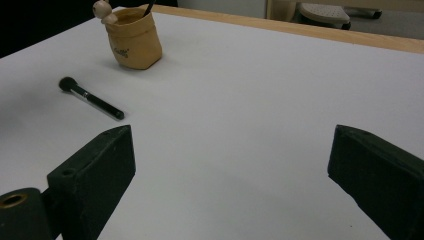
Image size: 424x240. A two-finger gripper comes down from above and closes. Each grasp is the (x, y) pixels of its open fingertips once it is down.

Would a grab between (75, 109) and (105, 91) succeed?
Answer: Yes

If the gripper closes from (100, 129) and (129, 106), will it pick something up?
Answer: No

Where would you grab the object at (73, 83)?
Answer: [[81, 107], [101, 94]]

